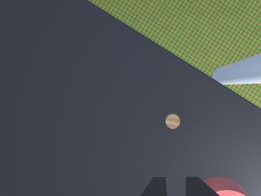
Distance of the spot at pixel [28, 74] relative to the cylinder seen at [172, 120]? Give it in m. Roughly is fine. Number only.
0.26
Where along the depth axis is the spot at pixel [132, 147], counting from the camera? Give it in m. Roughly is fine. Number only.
0.38
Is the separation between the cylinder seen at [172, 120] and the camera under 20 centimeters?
no
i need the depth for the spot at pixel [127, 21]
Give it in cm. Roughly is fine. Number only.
115
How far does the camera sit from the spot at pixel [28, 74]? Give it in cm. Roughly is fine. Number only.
41
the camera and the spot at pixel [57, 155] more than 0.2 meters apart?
yes
